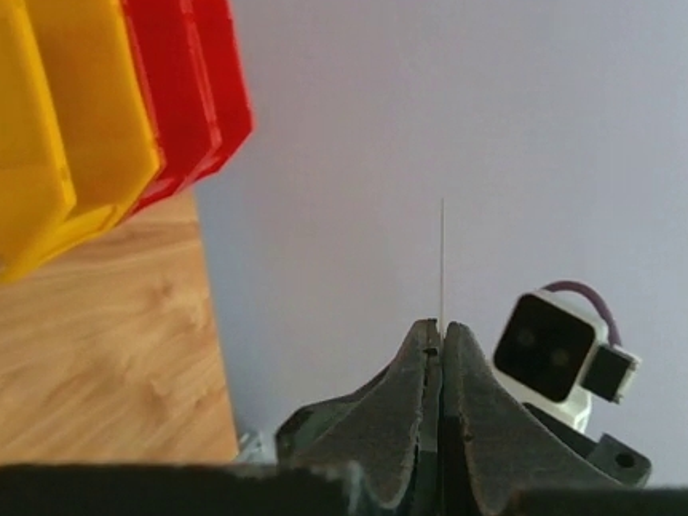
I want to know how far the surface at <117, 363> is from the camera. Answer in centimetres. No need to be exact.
57 centimetres
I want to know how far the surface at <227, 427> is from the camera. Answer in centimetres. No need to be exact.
77 centimetres
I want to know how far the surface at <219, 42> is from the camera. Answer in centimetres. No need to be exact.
67 centimetres
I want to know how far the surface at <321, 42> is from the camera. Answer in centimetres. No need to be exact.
78 centimetres
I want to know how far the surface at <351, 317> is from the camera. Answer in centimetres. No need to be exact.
82 centimetres
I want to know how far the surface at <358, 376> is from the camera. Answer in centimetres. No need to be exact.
83 centimetres
